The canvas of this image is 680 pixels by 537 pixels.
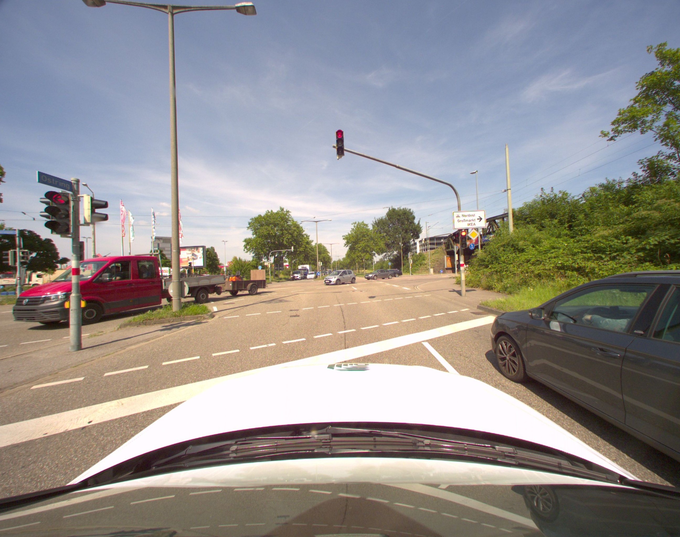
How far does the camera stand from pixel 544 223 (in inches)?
724

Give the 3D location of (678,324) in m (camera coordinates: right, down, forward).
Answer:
(2.53, 0.43, 1.93)

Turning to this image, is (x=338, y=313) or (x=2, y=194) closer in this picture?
(x=338, y=313)

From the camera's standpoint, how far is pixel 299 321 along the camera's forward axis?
7507 millimetres

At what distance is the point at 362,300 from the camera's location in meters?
11.9

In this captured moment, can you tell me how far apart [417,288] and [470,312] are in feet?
32.0

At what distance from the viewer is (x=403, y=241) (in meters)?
63.1

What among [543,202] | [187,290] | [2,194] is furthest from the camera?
[2,194]

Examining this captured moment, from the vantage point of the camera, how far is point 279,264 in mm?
48887

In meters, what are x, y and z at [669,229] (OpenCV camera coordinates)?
(10.18, -1.16, 7.96)

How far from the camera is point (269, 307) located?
33.6 feet

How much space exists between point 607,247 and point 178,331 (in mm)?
14549

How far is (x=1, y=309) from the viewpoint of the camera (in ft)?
44.5

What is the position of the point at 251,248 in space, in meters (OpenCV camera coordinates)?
(-16.31, -3.25, 44.57)

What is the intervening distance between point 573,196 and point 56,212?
25.5 meters

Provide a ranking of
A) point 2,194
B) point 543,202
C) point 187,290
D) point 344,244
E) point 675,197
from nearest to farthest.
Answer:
point 187,290
point 675,197
point 543,202
point 2,194
point 344,244

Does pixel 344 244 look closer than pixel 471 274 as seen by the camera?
No

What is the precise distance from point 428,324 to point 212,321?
6.41 m

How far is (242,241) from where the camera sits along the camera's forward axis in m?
45.5

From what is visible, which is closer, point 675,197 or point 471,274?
point 675,197

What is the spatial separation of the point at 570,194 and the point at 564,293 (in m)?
21.4

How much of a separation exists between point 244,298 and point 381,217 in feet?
181

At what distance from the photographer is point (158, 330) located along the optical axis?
6699 mm
